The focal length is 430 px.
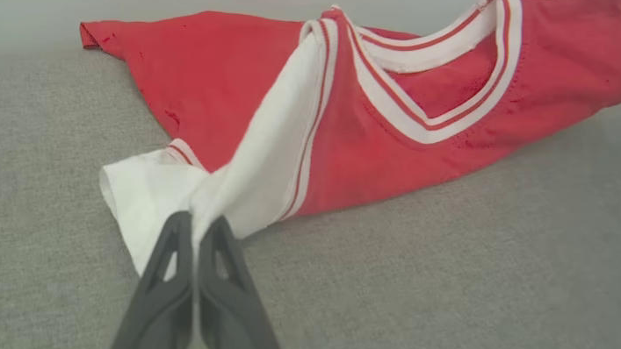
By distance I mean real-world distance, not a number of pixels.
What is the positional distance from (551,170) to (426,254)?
0.15m

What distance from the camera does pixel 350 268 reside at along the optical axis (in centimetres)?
23.1

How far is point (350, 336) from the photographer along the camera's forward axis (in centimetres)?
20.5

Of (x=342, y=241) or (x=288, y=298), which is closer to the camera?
(x=288, y=298)

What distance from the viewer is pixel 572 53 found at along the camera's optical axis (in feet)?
1.05

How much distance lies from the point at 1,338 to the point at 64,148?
4.53 inches

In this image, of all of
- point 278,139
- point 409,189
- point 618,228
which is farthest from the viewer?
point 618,228

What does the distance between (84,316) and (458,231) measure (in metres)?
0.21

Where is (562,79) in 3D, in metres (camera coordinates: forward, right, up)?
(0.320, 0.162, 0.062)

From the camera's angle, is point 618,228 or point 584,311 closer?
point 584,311

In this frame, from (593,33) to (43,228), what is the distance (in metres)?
0.35

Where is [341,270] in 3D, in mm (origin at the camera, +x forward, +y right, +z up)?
(228, 15, -49)

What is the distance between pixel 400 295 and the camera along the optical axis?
23.0 centimetres

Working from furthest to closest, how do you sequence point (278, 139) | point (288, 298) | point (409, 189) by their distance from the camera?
point (409, 189) > point (288, 298) > point (278, 139)

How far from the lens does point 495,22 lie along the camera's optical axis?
1.053ft

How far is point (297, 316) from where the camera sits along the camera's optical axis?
0.20 m

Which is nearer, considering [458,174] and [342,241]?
[342,241]

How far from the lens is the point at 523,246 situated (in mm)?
285

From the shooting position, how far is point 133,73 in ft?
0.95

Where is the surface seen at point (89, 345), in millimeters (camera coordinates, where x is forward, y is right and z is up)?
(160, -90, -71)

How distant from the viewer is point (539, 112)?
0.33 metres

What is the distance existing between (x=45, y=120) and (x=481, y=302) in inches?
10.63

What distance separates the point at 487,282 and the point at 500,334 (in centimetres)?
3.0
